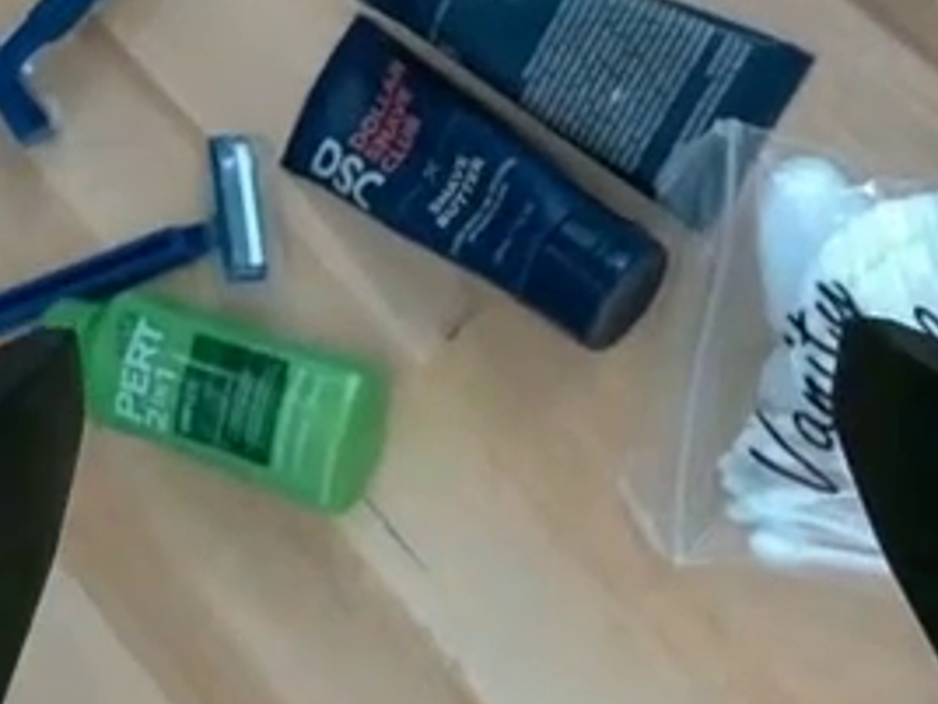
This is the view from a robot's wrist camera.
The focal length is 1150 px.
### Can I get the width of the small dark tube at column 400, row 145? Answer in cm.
3.3

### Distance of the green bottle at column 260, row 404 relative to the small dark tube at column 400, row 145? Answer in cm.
7.1

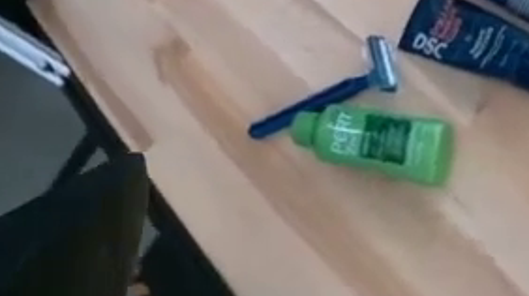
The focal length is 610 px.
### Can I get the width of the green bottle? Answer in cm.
3.3

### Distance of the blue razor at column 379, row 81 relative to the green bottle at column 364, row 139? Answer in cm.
3.7

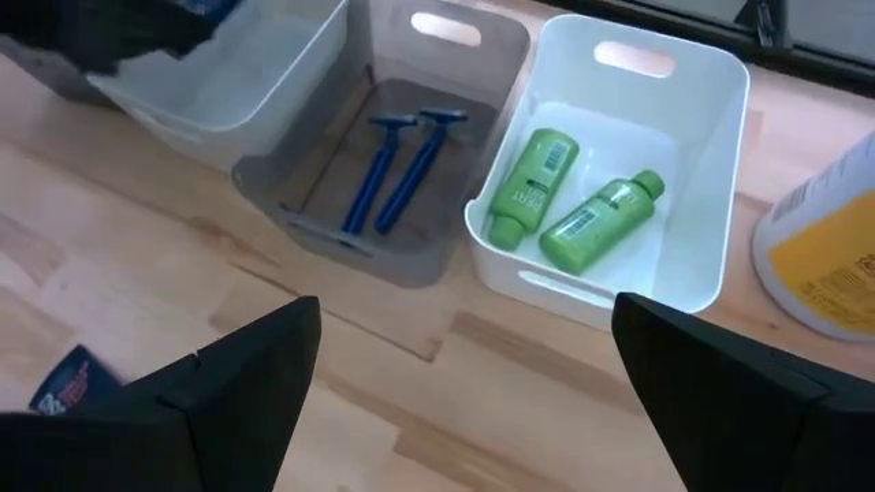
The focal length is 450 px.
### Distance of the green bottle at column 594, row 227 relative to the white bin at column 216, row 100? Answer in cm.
33.7

